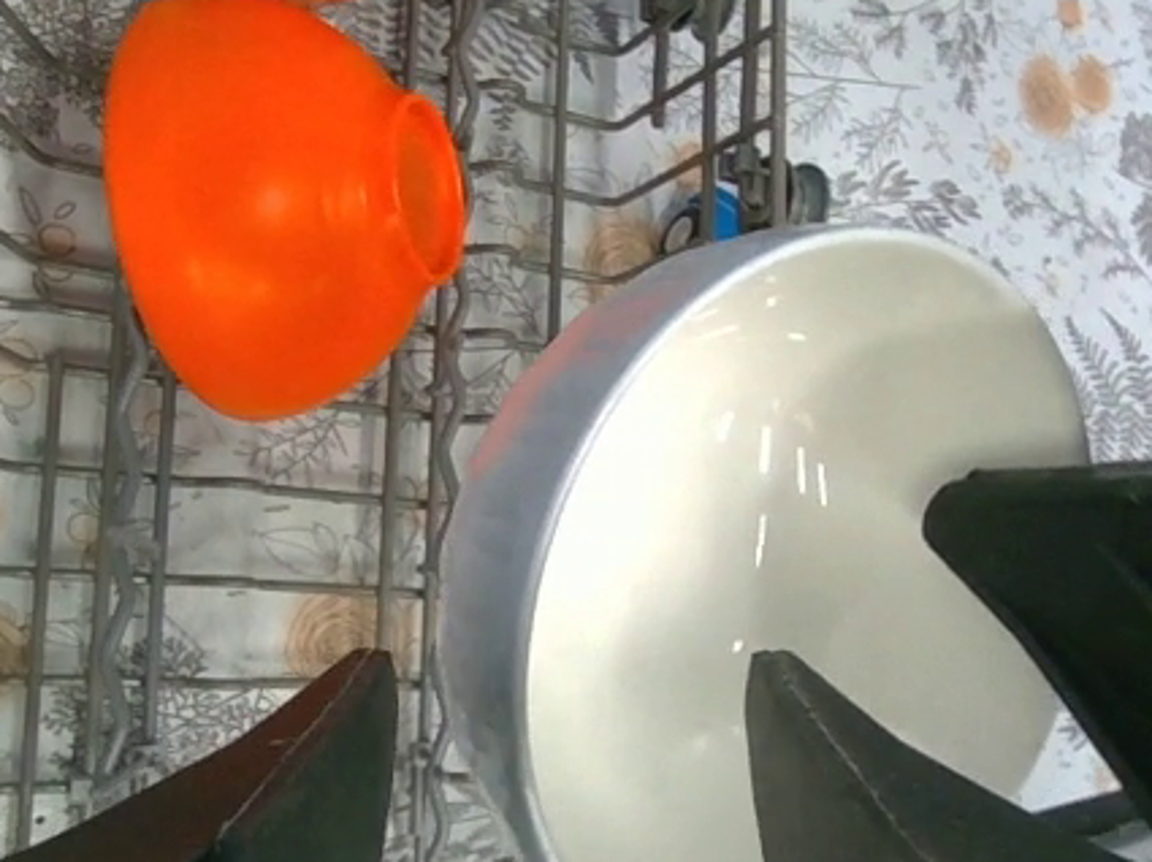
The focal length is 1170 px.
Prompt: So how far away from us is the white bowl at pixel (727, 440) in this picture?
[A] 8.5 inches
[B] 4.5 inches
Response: [A]

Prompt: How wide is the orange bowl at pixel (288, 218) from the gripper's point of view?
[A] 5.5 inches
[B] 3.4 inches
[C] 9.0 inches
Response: [B]

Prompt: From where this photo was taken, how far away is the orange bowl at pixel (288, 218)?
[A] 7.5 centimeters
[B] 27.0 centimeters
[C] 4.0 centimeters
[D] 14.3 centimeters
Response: [B]

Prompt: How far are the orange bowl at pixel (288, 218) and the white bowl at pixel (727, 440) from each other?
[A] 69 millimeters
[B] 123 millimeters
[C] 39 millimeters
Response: [B]

